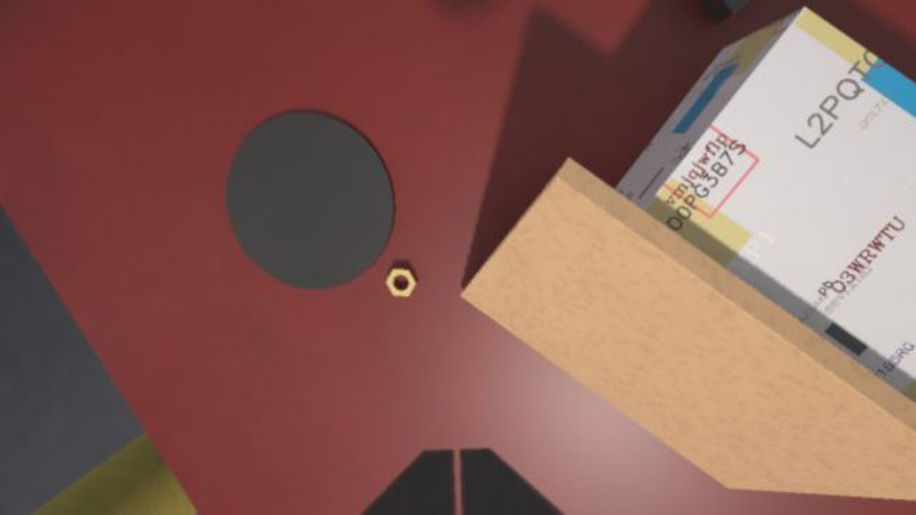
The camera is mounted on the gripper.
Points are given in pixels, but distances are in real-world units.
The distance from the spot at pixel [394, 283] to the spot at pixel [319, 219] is 1.9 inches.
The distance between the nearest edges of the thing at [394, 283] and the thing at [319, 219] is 0.4 inches.
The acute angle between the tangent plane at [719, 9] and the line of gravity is 0°.
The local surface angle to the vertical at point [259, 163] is 90°.
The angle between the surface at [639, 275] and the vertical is 38°.
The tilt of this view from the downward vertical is 16°.
